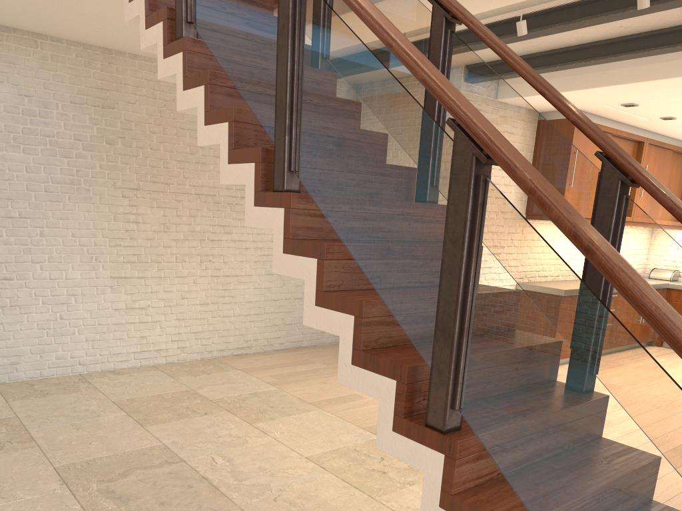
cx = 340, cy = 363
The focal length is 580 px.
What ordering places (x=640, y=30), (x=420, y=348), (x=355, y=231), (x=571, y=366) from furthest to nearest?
(x=640, y=30) → (x=355, y=231) → (x=420, y=348) → (x=571, y=366)

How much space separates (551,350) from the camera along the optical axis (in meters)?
1.62

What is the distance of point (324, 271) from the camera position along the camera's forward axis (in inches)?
91.0

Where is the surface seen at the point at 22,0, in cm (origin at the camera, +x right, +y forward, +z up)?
(-214, 389, 243)

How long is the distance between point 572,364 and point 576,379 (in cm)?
4

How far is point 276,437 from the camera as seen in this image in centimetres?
423

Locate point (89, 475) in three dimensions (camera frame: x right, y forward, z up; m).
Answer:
(-1.51, 3.48, -0.67)

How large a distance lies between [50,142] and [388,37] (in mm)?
4033

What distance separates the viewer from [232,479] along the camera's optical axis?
354 centimetres

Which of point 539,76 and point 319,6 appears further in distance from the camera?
point 539,76

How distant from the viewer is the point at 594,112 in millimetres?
6222

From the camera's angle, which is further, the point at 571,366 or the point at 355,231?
the point at 355,231

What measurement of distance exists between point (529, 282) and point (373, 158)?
784mm

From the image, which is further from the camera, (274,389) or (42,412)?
(274,389)

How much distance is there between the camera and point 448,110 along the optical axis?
1745mm

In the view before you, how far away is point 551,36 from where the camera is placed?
4.54 m

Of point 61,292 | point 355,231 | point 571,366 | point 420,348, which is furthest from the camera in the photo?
point 61,292

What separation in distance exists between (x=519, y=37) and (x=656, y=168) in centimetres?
439

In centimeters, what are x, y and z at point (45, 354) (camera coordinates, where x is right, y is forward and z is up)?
(-267, 524, 8)

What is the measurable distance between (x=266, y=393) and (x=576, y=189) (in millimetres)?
3391

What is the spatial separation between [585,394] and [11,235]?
489 cm

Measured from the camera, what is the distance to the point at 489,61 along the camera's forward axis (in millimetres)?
5359

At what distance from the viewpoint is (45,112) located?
4809mm
